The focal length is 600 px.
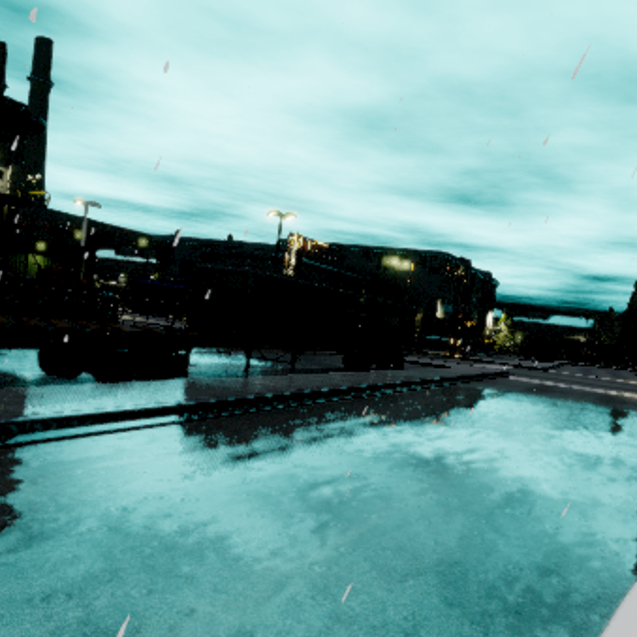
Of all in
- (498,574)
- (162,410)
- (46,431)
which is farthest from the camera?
(162,410)

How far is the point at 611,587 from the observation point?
5584 millimetres

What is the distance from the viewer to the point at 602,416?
21.6 m

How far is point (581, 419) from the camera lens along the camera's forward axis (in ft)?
64.5

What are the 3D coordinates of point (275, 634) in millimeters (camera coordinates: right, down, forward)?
(-301, 2362, 4386)

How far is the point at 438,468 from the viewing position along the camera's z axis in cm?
1022

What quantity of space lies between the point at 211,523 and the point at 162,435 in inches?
179

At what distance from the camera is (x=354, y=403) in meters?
17.8

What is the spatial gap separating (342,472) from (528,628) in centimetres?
492

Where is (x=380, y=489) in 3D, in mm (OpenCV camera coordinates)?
(938, 2538, 8567)

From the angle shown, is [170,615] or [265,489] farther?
[265,489]

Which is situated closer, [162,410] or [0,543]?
[0,543]

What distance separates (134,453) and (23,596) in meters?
4.68

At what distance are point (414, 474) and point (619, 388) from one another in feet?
129

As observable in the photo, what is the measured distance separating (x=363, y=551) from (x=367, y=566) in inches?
15.2

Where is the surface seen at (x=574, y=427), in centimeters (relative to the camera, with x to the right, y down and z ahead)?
(798, 345, 1750)

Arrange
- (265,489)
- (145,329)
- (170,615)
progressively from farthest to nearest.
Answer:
(145,329) → (265,489) → (170,615)

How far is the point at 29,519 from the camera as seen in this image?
641 centimetres

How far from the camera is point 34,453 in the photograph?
8.96m

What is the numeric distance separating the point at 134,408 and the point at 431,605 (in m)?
7.97

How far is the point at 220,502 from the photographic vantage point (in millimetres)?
7401

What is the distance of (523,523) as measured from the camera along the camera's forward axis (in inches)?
295

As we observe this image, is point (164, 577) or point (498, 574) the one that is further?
point (498, 574)
